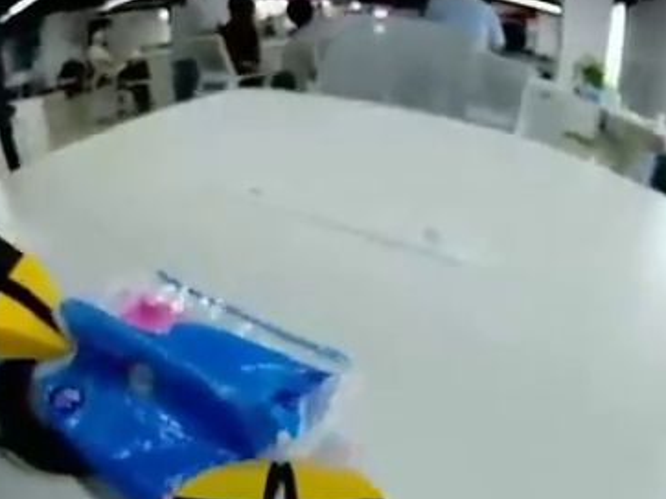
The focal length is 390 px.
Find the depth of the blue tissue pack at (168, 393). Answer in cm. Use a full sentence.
The estimated depth of the blue tissue pack at (168, 393) from the camera is 14.9 centimeters.
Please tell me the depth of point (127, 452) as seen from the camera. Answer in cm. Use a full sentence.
The range from the camera to point (127, 452) is 13.0 centimeters.
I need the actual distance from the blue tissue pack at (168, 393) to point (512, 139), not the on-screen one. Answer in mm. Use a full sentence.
The distance from the blue tissue pack at (168, 393) to point (512, 139) is 813 millimeters.
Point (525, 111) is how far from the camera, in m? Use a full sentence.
From the viewpoint of this photo, point (525, 111) is 1.787 meters away.
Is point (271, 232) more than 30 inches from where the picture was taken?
No.
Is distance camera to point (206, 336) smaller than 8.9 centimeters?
No.
